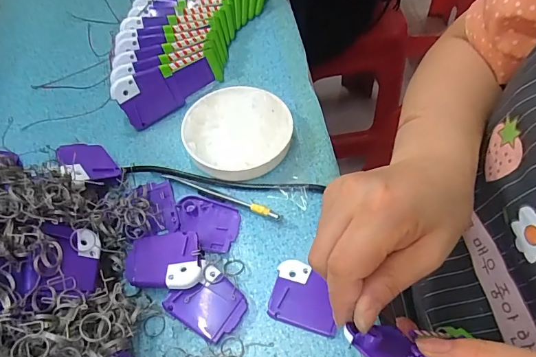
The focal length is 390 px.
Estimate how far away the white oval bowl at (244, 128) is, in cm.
39.9
